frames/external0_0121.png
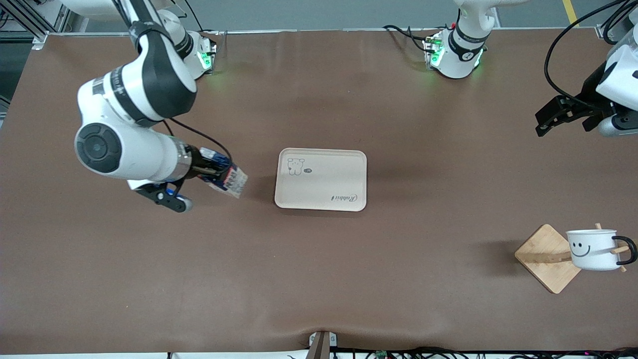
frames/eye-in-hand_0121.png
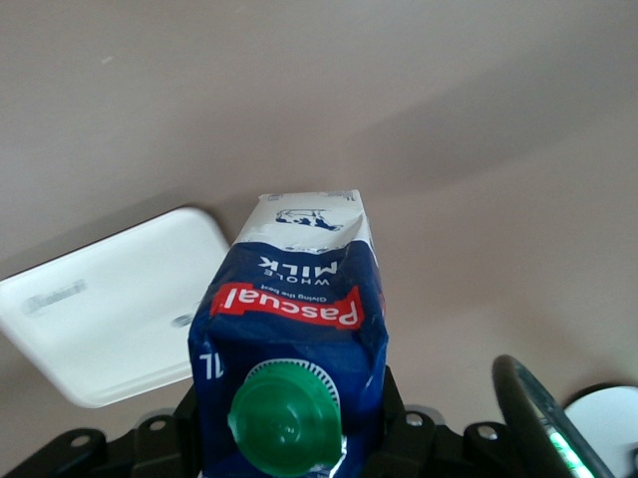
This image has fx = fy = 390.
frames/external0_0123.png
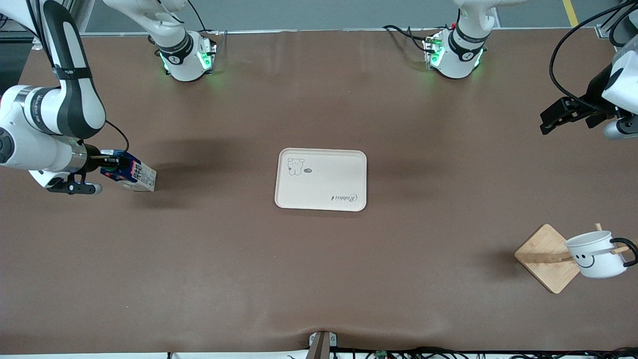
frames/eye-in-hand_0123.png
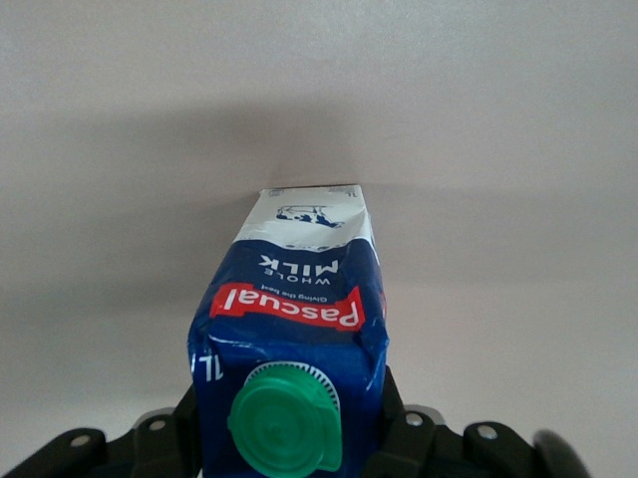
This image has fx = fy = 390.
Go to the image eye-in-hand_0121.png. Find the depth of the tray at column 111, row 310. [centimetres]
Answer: about 48.0 cm
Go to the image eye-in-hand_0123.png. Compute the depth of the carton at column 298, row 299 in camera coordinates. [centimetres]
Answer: about 14.2 cm
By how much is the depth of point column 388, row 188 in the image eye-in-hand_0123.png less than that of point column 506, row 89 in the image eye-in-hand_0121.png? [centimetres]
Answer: 10.5 cm
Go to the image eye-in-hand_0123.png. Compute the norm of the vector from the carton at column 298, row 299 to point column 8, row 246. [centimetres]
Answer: about 28.1 cm
